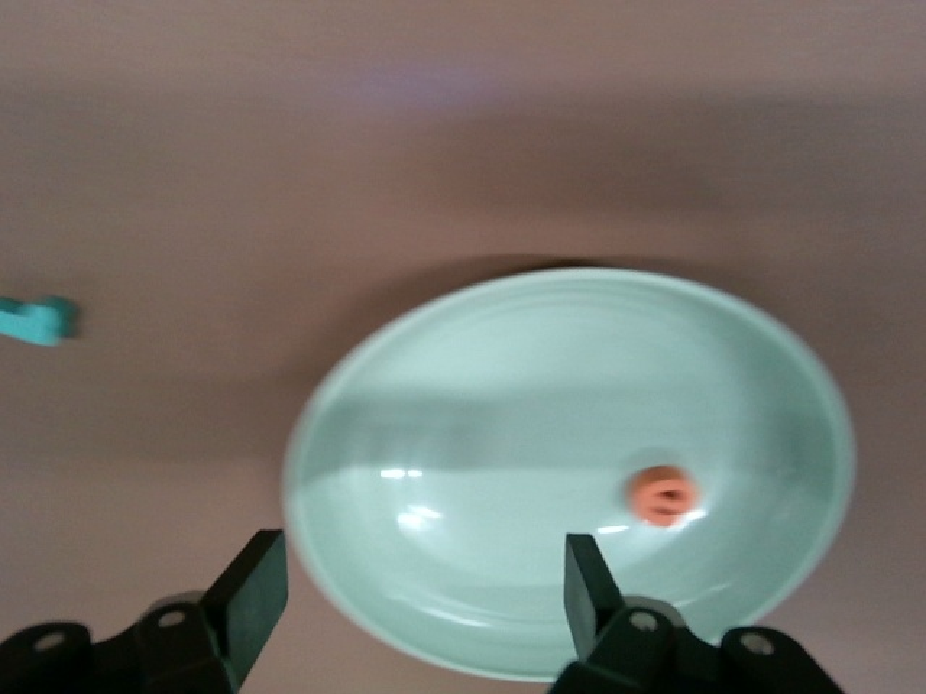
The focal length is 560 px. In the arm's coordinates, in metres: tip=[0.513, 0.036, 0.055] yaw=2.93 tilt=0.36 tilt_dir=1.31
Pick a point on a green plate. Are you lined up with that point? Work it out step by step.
Green plate: pixel (478, 435)
Where the gripper would land: (438, 442)
Gap right in the image ≈ 0.015 m
Gap up in the image ≈ 0.002 m
Image right, in the arm's axes = (cos(yaw), sin(yaw)) = (cos(2.93), sin(2.93)) = (-0.978, 0.210)
Image up, in the arm's axes = (-sin(yaw), cos(yaw)) = (-0.210, -0.978)
Move = gap right * image right + gap up * image up = 0.015 * (-0.978, 0.210) + 0.002 * (-0.210, -0.978) = (-0.015, 0.001) m
Goal = tip + move = (0.513, 0.036) + (-0.015, 0.001) = (0.498, 0.037) m
Length of the move = sqrt((-0.015)^2 + 0.001^2) = 0.015 m
Lined up (within 0.02 m)? 0.015 < 0.02, so yes
